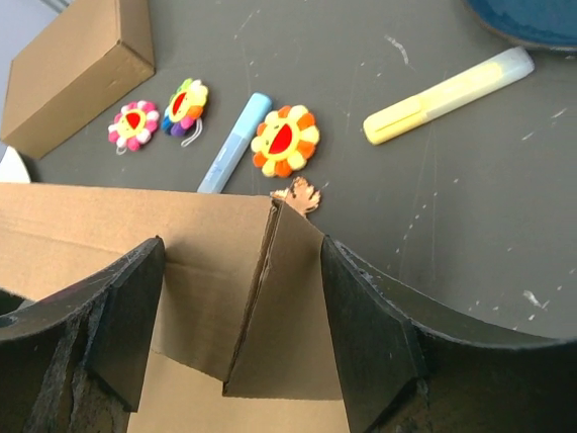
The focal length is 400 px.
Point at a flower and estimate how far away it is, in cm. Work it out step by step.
Position in the image: (284, 145)
Edge pixels: (262, 171), (307, 111)
Apparent size = sqrt((307 - 262)**2 + (171 - 111)**2) = 75 px
True size ~ 6.5 cm
Depth = focal length * true size / apparent size = 400 * 6.5 / 75 = 34.7 cm
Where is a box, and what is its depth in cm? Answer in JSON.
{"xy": [90, 58], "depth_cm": 50.7}
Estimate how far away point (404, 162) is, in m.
0.301
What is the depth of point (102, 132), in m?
0.548
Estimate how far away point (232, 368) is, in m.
0.122
